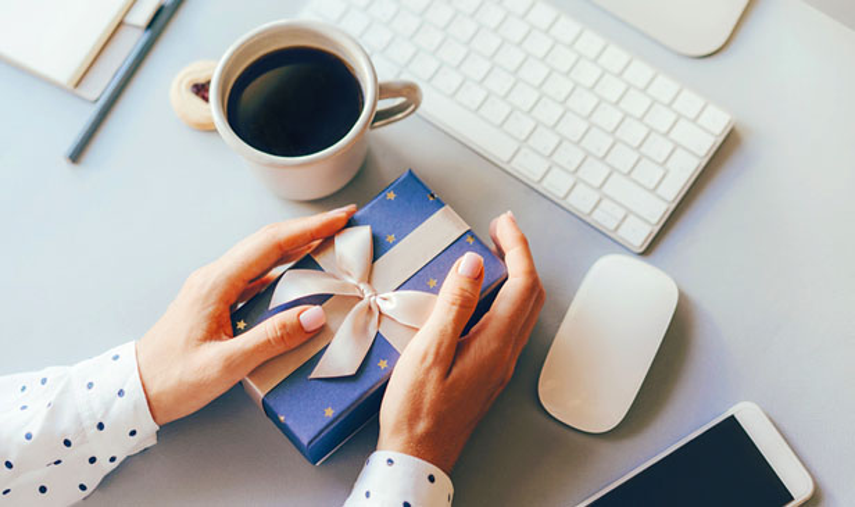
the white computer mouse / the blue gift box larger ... The blue gift box.
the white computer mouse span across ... 6.0 cm.
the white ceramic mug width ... 9.4 cm.
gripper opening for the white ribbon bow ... 7.7 cm.
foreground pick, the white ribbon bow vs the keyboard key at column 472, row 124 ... The white ribbon bow.
